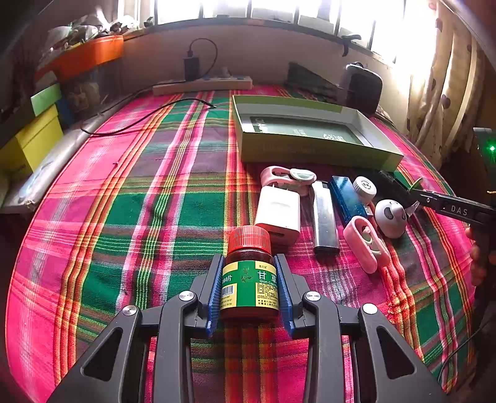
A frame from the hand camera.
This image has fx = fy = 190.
Give your best guess for how wide the brown medicine bottle at (x=248, y=291) is. (Unit: cm) Round it.
Answer: 3 cm
Give me the range from the camera to the plaid cloth at (x=136, y=217). (Unit: cm) Round it.
Answer: 15 cm
How far is the brown medicine bottle at (x=248, y=291) located from the plaid cloth at (x=136, y=217) (cm)? Round it.
Answer: 12 cm
closest to cam between the green box at (x=347, y=132) and the brown medicine bottle at (x=248, y=291)?
Answer: the brown medicine bottle
